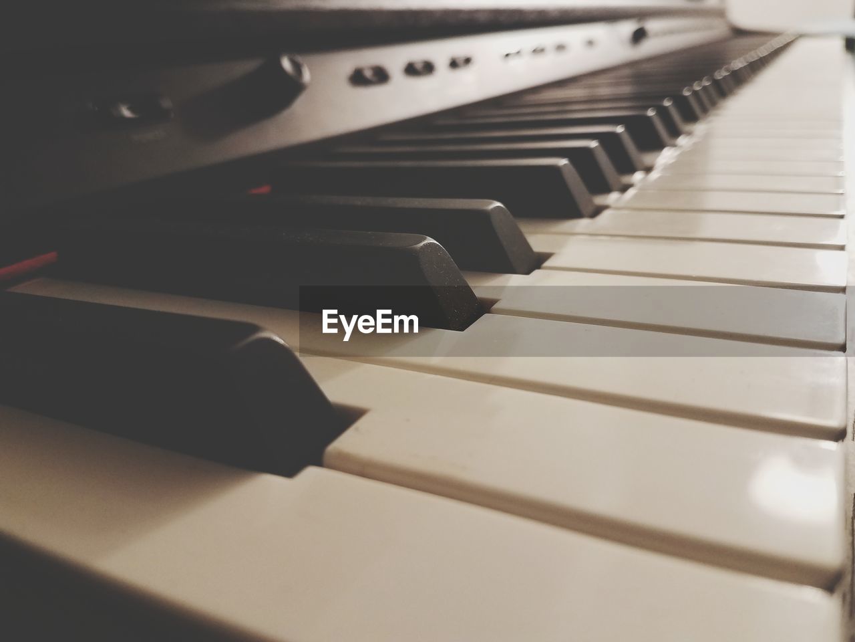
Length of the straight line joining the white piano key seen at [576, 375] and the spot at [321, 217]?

3.2 inches

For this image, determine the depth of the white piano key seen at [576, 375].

Around 6.8 inches.

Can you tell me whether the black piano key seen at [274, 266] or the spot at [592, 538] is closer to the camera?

The spot at [592, 538] is closest.

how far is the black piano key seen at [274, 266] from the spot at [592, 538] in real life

approx 3.6 inches

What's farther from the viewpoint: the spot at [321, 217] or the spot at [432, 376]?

Farther: the spot at [321, 217]

